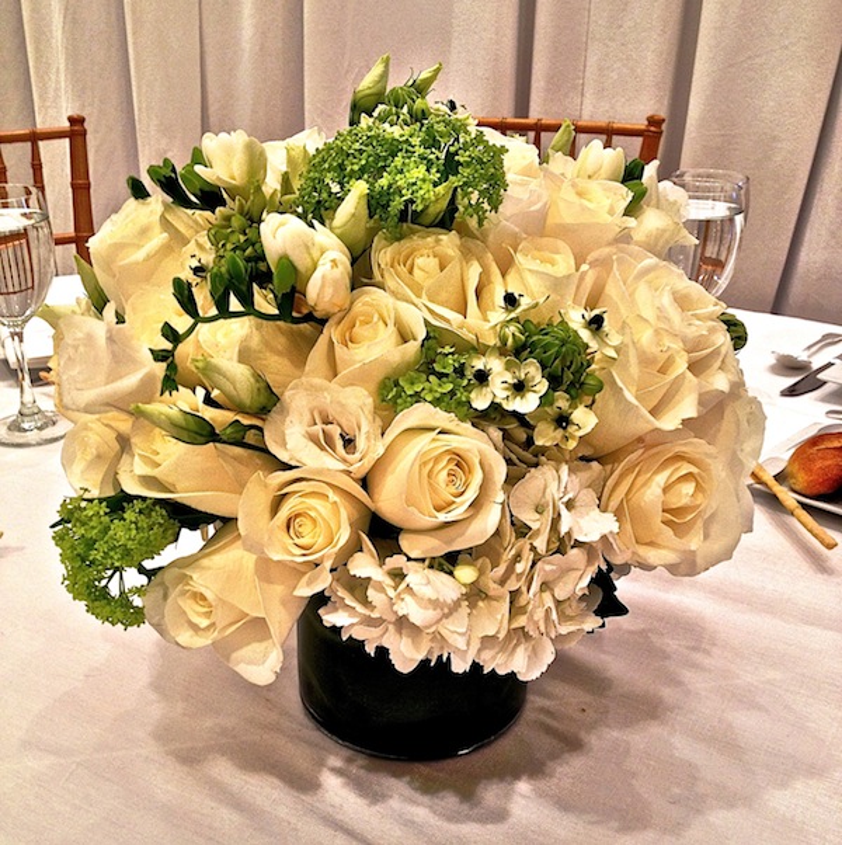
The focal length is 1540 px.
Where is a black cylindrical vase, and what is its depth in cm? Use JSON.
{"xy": [399, 698], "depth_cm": 82.9}
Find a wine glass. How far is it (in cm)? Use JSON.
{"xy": [712, 225], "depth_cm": 122.4}
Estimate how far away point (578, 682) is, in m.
0.90
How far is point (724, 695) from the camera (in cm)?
89.8
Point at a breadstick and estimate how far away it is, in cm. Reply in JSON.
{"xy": [793, 507], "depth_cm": 106.1}
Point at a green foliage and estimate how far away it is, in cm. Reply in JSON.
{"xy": [406, 169], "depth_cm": 75.1}
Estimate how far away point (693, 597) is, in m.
0.98
